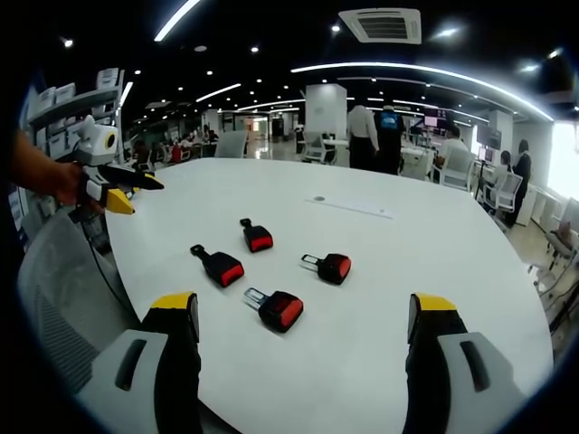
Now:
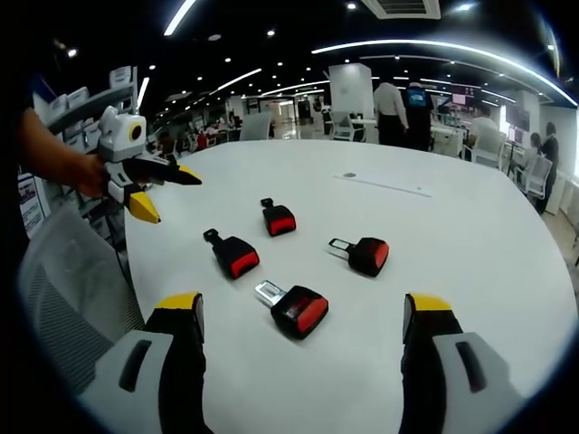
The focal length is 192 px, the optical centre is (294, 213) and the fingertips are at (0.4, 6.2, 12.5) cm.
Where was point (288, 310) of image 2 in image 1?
[272, 309]
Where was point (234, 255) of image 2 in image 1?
[223, 267]
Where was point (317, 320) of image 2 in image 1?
[296, 317]
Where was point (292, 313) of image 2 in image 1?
[276, 311]
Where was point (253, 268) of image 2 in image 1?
[239, 278]
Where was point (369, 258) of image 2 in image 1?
[334, 270]
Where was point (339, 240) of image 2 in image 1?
[310, 255]
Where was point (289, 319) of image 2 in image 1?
[274, 316]
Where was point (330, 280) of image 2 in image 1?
[303, 288]
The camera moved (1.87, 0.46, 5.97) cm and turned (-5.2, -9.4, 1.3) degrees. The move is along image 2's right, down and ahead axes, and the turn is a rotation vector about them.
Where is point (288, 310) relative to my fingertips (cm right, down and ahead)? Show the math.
Match in image 1: (272, 309)
Lens distortion: too large to triangulate
Estimated depth ~ 18.0 cm
Right of the camera ~ -0.6 cm
Down from the camera ~ 10.0 cm
From the fingertips = (right, down, depth) - fingertips = (-0.6, 10.0, 18.0) - (0.4, 6.2, 12.5) = (-1.0, 3.8, 5.5) cm
Between the fingers? no
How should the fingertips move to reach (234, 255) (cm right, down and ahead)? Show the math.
Match in image 1: (223, 267)
Lens distortion: too large to triangulate
Estimated depth ~ 26.6 cm
Right of the camera ~ -8.8 cm
Down from the camera ~ 6.1 cm
From the fingertips = (right, down, depth) - fingertips = (-8.8, 6.1, 26.6) - (0.4, 6.2, 12.5) = (-9.2, -0.1, 14.1) cm
Between the fingers? no
